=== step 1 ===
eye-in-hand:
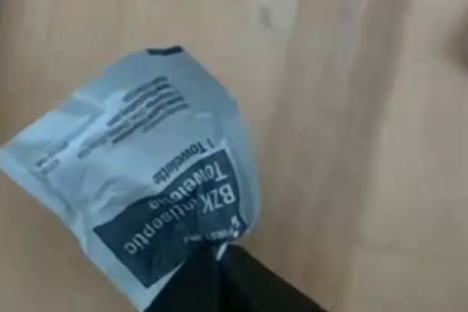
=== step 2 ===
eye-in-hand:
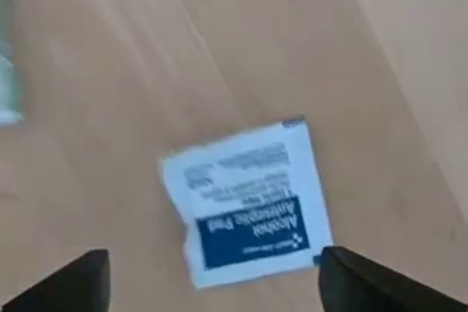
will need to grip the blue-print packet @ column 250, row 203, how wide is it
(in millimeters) roughly 46 mm
